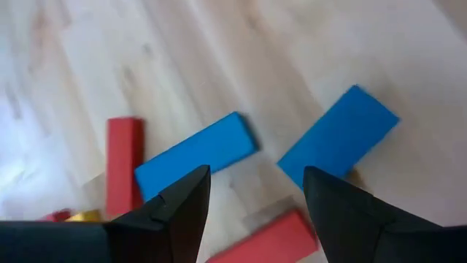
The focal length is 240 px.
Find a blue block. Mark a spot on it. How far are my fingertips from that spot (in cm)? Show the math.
Where the fingertips would meet: at (257, 175), depth: about 11.0 cm
Blue block: at (357, 121), depth: about 12.1 cm
Forward = object depth - fingertip depth = 12.1 - 11.0 = 1.1 cm
Right of the fingertips: about 5.3 cm
Down from the fingertips: about -2.5 cm
Straight-line distance = sqrt(forward^2 + right^2 + down^2) = sqrt(1.1^2 + 5.3^2 + (-2.5)^2) = 6.0 cm
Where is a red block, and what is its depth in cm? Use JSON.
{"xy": [125, 128], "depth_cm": 18.3}
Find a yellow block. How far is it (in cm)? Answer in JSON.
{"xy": [90, 215], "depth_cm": 19.5}
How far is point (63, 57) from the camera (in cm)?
23.0
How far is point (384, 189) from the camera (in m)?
0.140
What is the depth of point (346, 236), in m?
0.071
